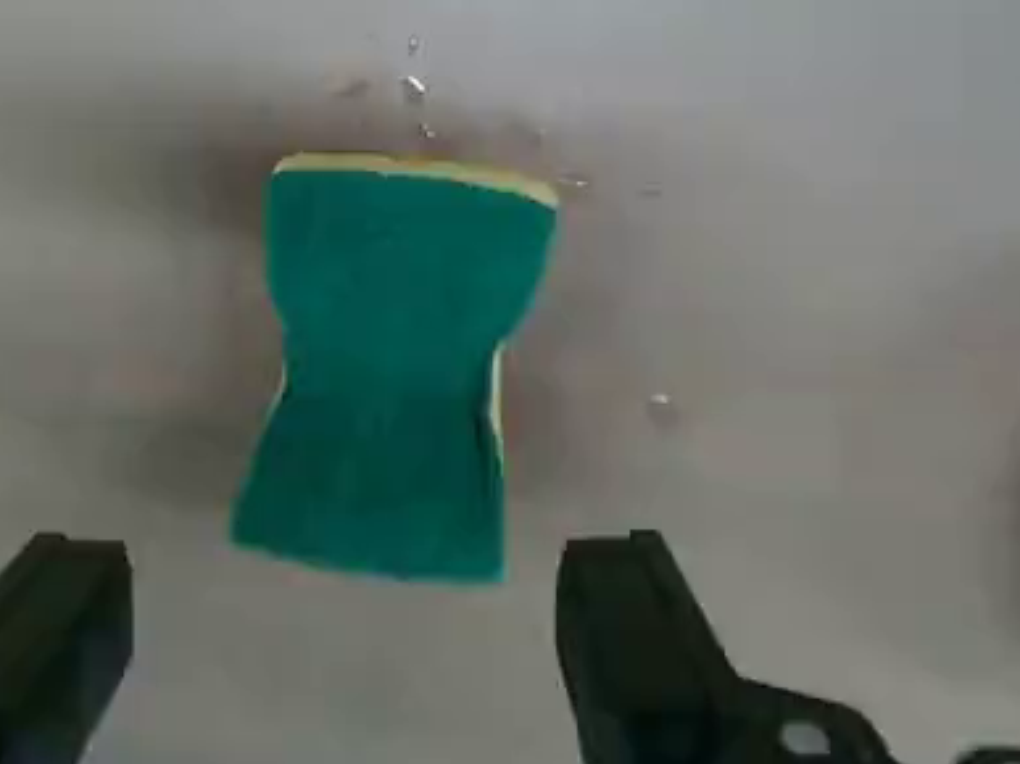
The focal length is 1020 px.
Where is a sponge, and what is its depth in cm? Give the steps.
Location: (404, 262)
Edges: (362, 570), (417, 163)
Size in the image = √((417 − 362)² + (570 − 163)²) = 411 px
Physical size ≈ 10.0 cm
Depth = focal length × physical size ÷ size in the image = 1020 × 10.0 ÷ 411 = 24.8 cm
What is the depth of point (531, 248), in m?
0.233
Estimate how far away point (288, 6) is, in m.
0.254
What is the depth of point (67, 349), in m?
0.273
